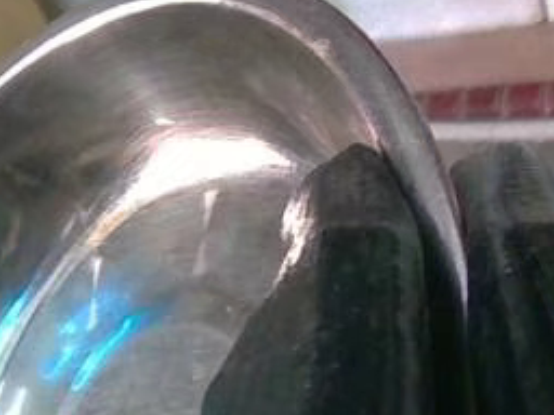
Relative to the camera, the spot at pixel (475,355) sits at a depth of 0.071 meters.
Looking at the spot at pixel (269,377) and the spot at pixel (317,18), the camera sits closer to the spot at pixel (269,377).
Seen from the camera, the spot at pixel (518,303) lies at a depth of 0.068 meters.
